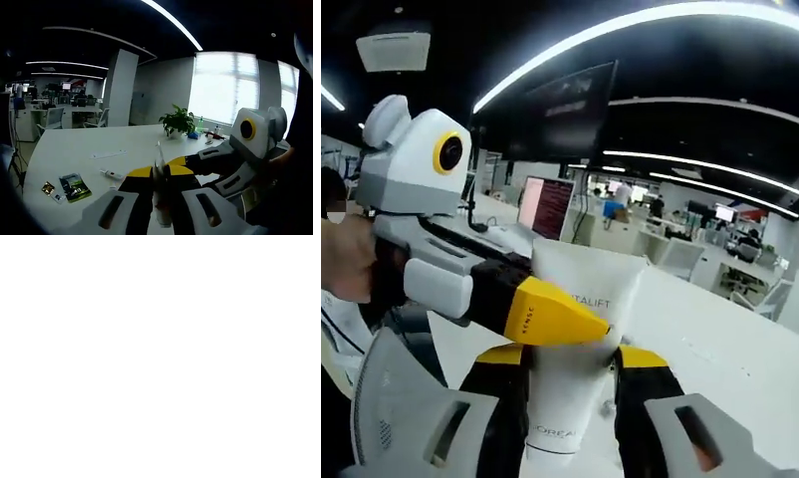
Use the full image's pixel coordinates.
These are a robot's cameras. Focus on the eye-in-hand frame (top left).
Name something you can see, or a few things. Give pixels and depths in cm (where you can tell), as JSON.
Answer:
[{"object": "small gold sachet", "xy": [48, 188]}, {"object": "flat strip", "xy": [107, 154], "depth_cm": 58.8}, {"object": "slim white pen-like tube", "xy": [110, 174], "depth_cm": 38.4}, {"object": "potted plant", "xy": [178, 122], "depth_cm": 105.1}, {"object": "white table", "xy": [73, 147], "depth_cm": 52.8}, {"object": "green sachet", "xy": [76, 186]}]

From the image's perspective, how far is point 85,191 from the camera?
252 millimetres

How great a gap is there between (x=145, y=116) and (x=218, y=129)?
8.856ft

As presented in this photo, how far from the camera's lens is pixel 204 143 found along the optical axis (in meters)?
1.092

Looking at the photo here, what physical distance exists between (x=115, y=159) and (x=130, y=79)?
2.872 meters

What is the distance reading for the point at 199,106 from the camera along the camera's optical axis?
245.3cm

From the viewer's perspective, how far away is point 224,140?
1.251 m

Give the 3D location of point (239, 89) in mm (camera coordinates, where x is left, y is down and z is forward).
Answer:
(-1824, -637, 1730)

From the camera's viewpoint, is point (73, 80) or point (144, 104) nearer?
point (144, 104)

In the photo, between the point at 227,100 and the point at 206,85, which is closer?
the point at 227,100

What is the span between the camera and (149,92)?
3.576 metres

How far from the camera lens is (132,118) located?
164.61 inches

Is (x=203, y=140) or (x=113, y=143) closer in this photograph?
(x=113, y=143)

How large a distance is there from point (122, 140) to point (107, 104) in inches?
91.97

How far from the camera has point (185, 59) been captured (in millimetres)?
2619

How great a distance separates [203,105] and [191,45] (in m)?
1.761

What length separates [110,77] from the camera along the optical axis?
270.1 centimetres

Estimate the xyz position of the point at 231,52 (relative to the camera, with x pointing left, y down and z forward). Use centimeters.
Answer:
(-181.3, -161.7, 170.2)
